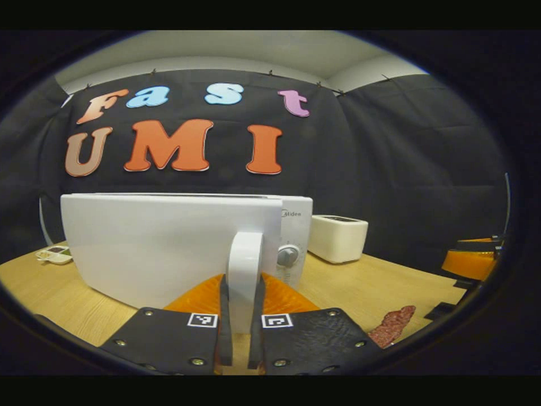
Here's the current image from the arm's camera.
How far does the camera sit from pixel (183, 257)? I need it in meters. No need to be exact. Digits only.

0.15

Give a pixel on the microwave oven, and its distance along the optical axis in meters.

(295, 236), 0.28m

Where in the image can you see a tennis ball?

not in this picture

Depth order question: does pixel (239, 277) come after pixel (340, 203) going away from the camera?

no

